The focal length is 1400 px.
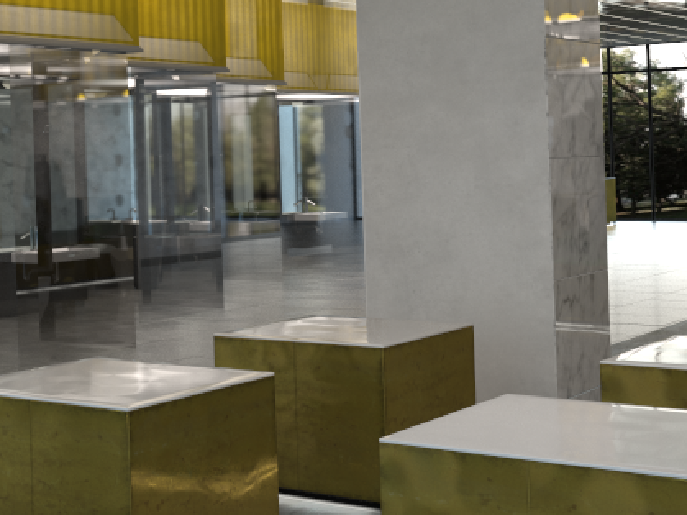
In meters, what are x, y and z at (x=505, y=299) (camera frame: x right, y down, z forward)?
(1.26, 0.33, 12.92)

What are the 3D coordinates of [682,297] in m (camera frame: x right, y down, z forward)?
(5.12, 0.59, 25.69)

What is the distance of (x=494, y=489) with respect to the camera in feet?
21.4

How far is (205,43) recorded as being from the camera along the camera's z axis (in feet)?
74.8

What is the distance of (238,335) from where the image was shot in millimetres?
10481

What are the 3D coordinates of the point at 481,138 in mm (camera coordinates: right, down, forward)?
(1098, -1021, 12890)

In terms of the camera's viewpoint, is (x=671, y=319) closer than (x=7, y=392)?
No

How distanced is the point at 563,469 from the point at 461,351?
4776 millimetres

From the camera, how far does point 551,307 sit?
12762 millimetres

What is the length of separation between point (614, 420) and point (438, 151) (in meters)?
5.94

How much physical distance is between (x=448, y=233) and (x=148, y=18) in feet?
31.5

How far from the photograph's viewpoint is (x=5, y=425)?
770cm

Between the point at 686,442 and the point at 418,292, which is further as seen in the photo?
the point at 418,292

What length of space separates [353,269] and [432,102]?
1882cm

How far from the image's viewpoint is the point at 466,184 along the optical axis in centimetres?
1298

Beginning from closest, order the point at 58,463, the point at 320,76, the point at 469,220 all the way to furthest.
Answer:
the point at 58,463 → the point at 469,220 → the point at 320,76

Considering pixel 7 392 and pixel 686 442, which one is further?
pixel 7 392

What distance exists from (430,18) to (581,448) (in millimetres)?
6949

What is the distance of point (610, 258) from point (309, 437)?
25.3 m

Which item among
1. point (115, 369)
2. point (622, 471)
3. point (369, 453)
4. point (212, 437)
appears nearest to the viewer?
point (622, 471)

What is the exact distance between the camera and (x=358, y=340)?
10.3m

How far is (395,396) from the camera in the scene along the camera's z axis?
1019cm

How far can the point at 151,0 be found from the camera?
70.2 ft
